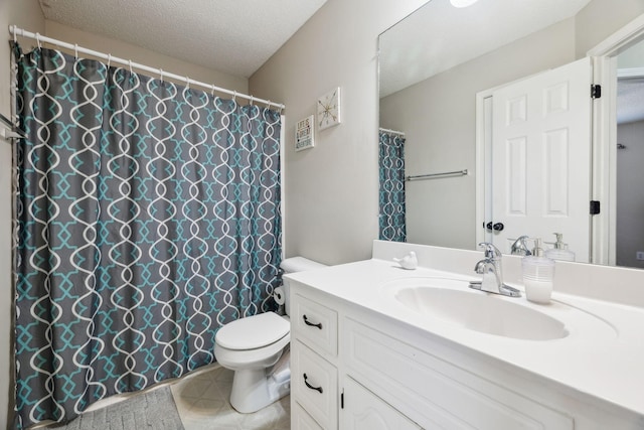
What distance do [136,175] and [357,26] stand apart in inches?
58.9

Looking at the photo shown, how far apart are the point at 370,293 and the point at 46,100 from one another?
1774 millimetres

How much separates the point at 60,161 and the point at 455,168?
73.3 inches

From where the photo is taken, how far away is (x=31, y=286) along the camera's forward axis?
1.26m

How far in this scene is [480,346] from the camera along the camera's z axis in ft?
1.62

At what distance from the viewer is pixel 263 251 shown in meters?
1.98

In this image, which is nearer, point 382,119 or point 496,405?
point 496,405

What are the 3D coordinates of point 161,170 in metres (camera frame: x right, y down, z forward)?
(-0.97, -0.27, 1.59)

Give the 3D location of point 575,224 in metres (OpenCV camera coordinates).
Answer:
(0.77, 0.03, 0.79)

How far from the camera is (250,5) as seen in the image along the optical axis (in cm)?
164

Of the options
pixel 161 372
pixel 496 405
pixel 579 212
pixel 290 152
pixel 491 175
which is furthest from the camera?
pixel 290 152

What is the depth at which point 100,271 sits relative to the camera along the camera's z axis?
1418 millimetres

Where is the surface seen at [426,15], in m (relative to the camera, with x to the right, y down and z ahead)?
(0.46, -0.88, 1.16)

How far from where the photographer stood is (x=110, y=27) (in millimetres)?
1846

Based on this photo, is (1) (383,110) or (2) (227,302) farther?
(2) (227,302)

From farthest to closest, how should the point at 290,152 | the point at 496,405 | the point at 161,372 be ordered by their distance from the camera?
the point at 290,152 → the point at 161,372 → the point at 496,405

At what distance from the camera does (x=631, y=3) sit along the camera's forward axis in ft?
2.31

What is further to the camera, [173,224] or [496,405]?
[173,224]

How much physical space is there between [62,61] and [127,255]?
1.02 metres

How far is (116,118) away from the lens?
1.46 metres

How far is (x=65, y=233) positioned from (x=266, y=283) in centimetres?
117

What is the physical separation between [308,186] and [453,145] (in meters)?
0.97

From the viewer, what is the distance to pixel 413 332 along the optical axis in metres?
0.60
